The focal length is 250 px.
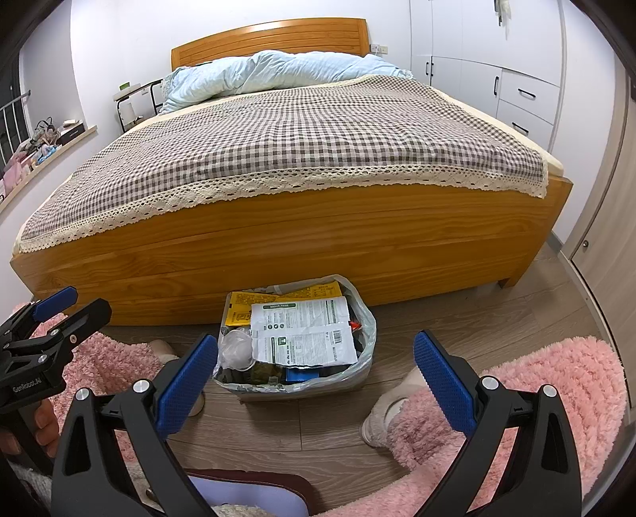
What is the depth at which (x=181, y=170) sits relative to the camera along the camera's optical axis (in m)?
0.310

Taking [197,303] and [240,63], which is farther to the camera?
[240,63]

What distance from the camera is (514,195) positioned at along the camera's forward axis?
356 millimetres

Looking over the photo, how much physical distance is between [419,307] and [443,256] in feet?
0.714

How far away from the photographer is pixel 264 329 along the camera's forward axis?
0.408 m

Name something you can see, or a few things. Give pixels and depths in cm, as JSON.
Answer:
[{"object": "white printed packet", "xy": [304, 332], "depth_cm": 40.3}, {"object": "lined trash bin", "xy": [360, 360], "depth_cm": 35.8}, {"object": "wood floor", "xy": [457, 326], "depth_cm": 58.4}]

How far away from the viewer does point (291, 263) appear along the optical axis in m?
0.441

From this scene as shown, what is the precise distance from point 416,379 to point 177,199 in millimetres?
548

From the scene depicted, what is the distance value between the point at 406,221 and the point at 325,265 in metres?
0.165

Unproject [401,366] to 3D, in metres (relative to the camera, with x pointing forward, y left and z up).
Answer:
(0.532, -0.208, -0.249)

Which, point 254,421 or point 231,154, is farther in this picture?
point 254,421

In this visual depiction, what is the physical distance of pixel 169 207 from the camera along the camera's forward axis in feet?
1.050

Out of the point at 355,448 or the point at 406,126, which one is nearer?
the point at 406,126

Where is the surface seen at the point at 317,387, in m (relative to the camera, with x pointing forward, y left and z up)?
(0.361, -0.002, -0.202)

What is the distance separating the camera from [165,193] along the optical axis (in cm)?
31.4

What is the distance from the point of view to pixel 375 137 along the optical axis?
1.067 feet

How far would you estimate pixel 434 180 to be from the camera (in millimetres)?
331

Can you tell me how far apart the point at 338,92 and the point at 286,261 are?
2.234 feet
